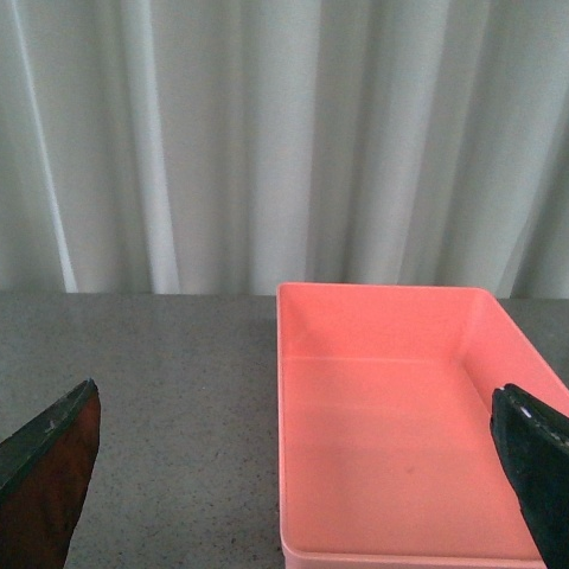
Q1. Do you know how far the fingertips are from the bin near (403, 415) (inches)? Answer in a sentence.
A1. The bin near (403, 415) lies roughly 17.0 in from the fingertips.

